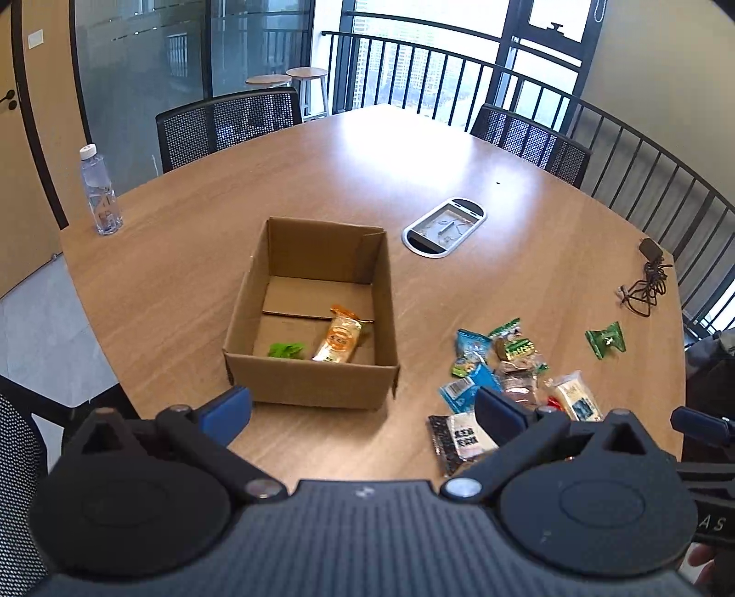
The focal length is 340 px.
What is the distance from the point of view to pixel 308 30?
5.978 feet

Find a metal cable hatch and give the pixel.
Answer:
(444,225)

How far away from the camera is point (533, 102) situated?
1392 mm

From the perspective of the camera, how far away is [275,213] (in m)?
0.581

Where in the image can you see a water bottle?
(99, 193)

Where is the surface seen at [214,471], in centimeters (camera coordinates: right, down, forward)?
(-3.3, 3.7, 6.5)

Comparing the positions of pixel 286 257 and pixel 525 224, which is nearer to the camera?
pixel 286 257

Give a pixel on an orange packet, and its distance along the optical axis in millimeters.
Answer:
[338,341], 368 millimeters

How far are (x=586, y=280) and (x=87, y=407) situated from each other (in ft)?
3.577

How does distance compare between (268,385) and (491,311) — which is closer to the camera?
(268,385)

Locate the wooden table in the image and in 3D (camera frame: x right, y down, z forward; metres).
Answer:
(459, 155), at (0.267, -0.424, 0.861)

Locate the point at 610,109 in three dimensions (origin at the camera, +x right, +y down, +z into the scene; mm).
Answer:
(1246, -1002, 1168)

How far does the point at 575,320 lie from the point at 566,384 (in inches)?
6.34

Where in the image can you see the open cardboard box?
[312,381]

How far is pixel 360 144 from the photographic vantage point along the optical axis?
824mm

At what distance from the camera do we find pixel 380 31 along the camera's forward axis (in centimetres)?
183.0

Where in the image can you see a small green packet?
[285, 350]

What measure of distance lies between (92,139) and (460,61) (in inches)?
82.34

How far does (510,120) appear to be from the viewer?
100.2 centimetres

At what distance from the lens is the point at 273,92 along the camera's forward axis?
865mm

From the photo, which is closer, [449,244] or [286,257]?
[286,257]

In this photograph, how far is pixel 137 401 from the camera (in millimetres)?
321

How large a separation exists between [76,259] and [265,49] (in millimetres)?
2116
